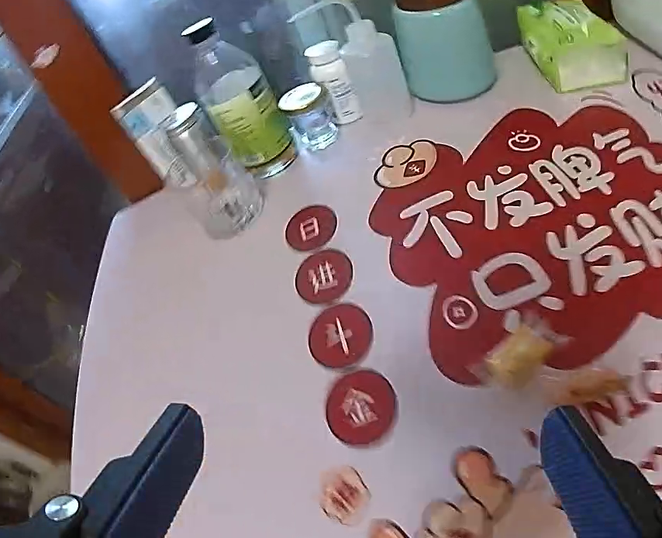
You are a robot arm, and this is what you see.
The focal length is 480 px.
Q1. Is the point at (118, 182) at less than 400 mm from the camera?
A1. no

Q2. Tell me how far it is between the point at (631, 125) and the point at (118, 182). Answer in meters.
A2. around 0.64 m

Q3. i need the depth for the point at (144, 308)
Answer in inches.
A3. around 20 in

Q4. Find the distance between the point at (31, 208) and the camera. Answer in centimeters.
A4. around 147 cm

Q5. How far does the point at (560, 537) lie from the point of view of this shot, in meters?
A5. around 0.24 m

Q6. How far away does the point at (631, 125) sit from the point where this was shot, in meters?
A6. around 0.41 m

